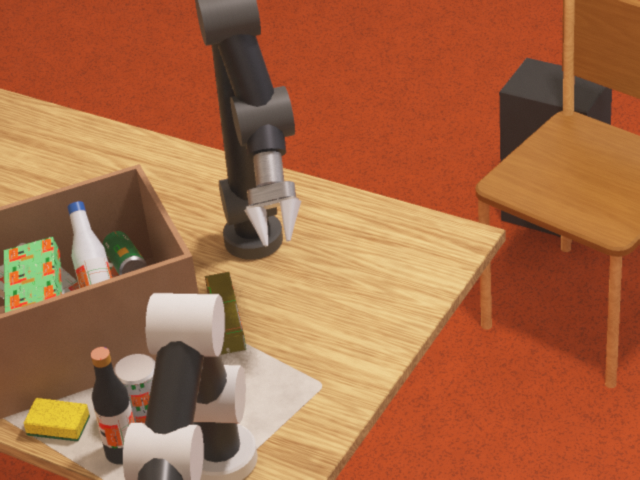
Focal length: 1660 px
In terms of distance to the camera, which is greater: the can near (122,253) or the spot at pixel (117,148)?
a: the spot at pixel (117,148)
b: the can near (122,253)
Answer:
a
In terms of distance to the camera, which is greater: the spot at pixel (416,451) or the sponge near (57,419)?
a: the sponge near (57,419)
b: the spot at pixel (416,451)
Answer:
b
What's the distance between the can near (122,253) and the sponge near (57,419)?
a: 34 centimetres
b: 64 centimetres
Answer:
a
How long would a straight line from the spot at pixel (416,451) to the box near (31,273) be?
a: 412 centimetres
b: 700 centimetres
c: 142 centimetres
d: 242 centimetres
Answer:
c
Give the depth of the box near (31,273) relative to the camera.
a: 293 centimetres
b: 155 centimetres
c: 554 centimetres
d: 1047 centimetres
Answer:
a
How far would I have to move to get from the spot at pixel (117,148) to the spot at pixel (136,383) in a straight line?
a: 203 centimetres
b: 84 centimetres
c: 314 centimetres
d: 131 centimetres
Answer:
b
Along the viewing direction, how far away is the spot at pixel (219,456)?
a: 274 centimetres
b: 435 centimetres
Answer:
a
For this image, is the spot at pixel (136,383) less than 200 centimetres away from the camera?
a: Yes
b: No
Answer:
b
